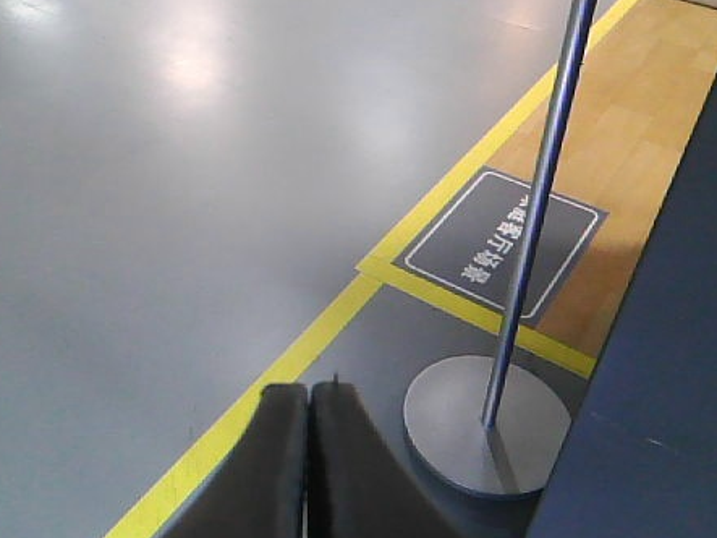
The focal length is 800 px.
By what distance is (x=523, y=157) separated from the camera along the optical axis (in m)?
1.974

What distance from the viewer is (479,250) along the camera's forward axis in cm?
169.4

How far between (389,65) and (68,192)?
101.9cm

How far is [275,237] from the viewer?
1683mm

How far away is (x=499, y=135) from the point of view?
2.052 m

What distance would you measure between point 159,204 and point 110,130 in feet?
1.140

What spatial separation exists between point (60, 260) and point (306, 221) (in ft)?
1.694

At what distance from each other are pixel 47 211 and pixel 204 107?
1.798ft

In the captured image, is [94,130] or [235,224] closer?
[235,224]

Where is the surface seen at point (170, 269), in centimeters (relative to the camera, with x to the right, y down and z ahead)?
(-37.6, 0.2, 158.6)

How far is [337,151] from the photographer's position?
1951 mm

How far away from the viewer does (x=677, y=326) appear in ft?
1.916

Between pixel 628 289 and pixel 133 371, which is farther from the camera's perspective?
pixel 133 371

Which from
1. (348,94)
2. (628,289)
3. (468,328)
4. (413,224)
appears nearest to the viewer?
(628,289)

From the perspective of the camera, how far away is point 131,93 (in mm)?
2102

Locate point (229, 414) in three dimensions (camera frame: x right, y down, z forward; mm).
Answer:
(-214, 241, 1326)

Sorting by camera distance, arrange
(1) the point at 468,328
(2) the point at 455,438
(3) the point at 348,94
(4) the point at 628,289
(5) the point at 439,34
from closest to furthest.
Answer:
(4) the point at 628,289 → (2) the point at 455,438 → (1) the point at 468,328 → (3) the point at 348,94 → (5) the point at 439,34

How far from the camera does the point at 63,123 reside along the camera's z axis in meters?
1.962

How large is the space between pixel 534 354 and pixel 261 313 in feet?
1.674

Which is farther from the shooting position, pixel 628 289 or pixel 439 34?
pixel 439 34

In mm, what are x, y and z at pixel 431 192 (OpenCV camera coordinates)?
(168, -177, 1842)

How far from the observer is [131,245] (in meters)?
1.632

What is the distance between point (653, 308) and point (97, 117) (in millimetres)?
1713
